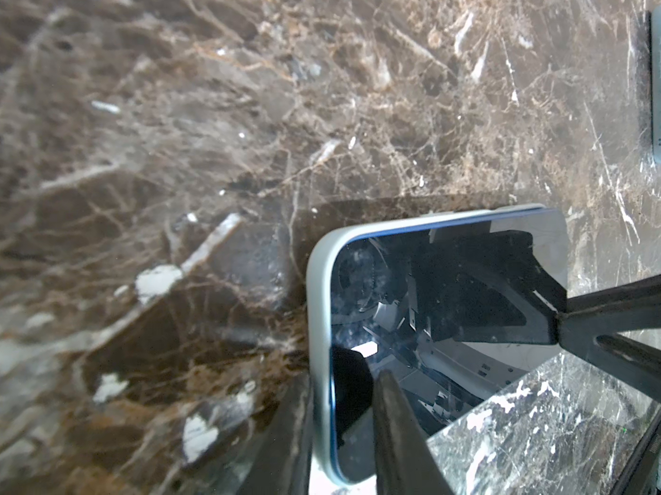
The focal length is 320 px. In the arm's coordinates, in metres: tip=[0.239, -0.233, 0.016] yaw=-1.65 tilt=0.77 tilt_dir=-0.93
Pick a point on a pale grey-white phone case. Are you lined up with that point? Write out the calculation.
Pale grey-white phone case: at (316, 320)
Spot straight below the gripper: (339, 394)
Gap right in the image: about -0.007 m
Gap up in the image: about 0.021 m
Image right, in the arm's axes = (cos(yaw), sin(yaw)) = (cos(-1.65), sin(-1.65)) = (-0.079, -0.997)
Image up, in the arm's axes = (-sin(yaw), cos(yaw)) = (0.997, -0.079)
Move = gap right * image right + gap up * image up = -0.007 * (-0.079, -0.997) + 0.021 * (0.997, -0.079) = (0.021, 0.005) m
New position = tip + move = (0.239, -0.233) + (0.021, 0.005) = (0.260, -0.228) m
Length of the move = sqrt(0.021^2 + 0.005^2) = 0.022 m
Lined up (within 0.02 m)? 0.022 >= 0.02, so no
